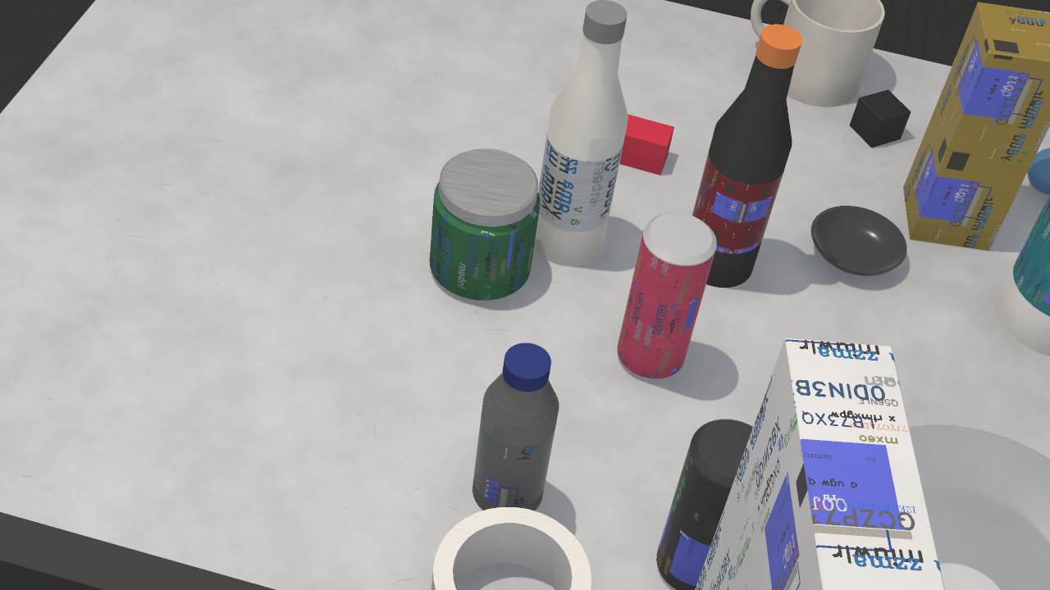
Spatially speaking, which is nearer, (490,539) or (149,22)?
(490,539)

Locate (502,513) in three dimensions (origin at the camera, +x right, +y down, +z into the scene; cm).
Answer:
(-1.5, 14.4, 90.9)

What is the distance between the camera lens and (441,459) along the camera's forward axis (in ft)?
3.259

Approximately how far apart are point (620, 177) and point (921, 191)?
258 mm

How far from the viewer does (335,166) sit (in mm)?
1194

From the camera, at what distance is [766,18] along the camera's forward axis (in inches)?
106.76

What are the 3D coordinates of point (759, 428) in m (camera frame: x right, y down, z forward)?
(0.124, 0.071, 0.732)

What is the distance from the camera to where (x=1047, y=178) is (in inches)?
48.63

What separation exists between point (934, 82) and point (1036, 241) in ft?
1.062

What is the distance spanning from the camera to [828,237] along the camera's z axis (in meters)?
1.187

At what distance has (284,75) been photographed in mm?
1271

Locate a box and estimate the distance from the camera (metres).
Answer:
[982,129], 1.109 metres

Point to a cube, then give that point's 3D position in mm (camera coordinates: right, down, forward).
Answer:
(879, 118), at (323, -161, 1260)

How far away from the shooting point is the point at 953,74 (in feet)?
3.743

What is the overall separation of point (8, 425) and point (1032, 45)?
2.665 feet

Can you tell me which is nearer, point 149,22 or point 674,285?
point 674,285

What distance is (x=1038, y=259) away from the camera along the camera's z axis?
1084 mm

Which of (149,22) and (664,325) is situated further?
(149,22)

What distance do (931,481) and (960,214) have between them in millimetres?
270
